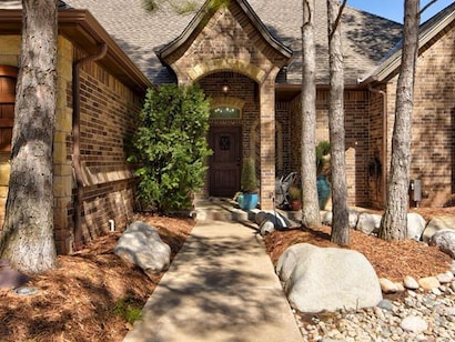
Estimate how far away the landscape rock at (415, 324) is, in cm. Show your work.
Edges: (400, 322), (427, 327)
True size ≈ 26.8 cm
Size in the image = √((427 - 400)² + (327 - 322)²) = 27 px
Focal length ≈ 380 px
Depth = focal length · true size / size in the image = 380 · 26.8 / 27 = 377.2 cm
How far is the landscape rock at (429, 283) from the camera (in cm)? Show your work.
Edges: (419, 285), (439, 281)
True size ≈ 25.3 cm
Size in the image = √((439 - 419)² + (285 - 281)²) = 20 px
Depth = focal length · true size / size in the image = 380 · 25.3 / 20 = 480.7 cm
